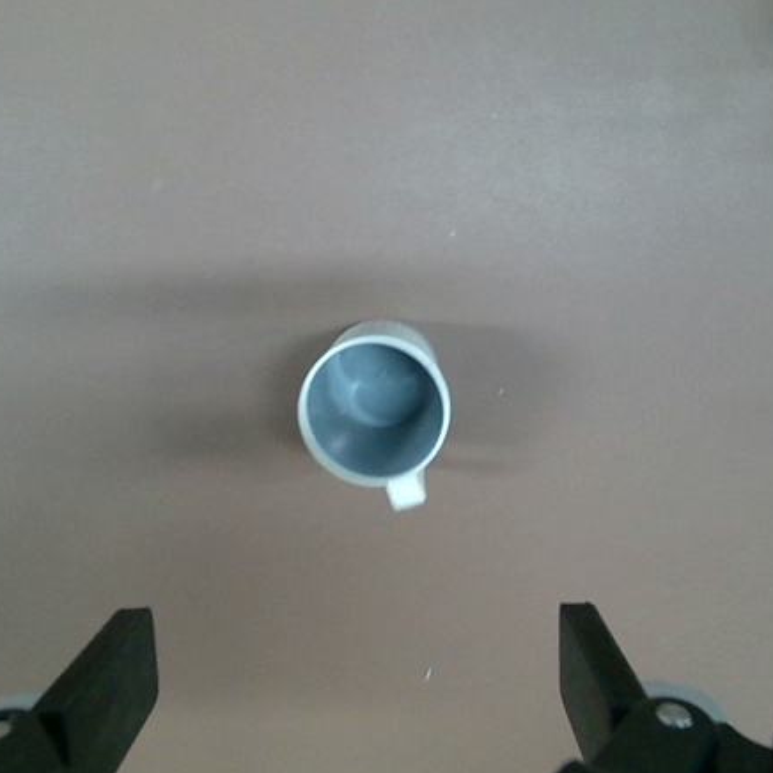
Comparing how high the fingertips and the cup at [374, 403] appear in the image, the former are lower.
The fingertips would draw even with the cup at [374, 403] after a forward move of 306 millimetres.
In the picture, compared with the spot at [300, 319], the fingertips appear lower.
